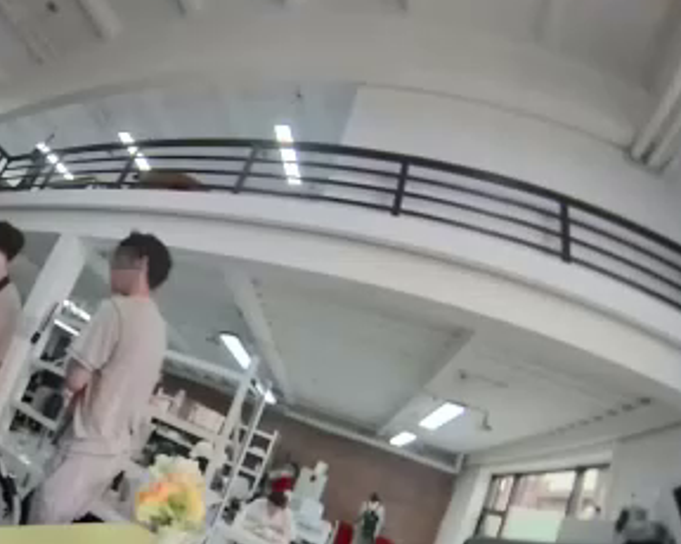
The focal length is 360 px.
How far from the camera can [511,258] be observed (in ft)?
8.070

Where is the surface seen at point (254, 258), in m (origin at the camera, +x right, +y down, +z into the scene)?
(-0.580, -0.103, 2.500)

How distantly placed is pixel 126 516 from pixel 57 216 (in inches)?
114.30

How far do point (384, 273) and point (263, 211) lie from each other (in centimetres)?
92.6

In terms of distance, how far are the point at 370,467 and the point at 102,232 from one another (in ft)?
19.768

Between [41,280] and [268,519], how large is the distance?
317.7cm

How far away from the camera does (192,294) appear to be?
4252mm

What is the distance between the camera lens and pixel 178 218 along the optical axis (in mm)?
2695

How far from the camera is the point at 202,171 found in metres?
3.207

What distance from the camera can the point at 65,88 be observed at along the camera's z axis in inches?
171.30

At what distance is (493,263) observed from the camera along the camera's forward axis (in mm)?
2421

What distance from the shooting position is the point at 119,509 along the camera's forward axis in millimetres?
1756

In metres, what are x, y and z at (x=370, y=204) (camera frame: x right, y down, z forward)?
(0.231, -0.516, 2.993)

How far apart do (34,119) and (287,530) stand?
7992 mm

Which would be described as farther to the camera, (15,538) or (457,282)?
(457,282)

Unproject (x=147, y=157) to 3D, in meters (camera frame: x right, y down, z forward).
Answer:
(-1.851, -1.293, 3.417)

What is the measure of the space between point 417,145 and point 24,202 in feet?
12.793

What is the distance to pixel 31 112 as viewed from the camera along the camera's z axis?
455.5 centimetres

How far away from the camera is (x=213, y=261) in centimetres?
262.8
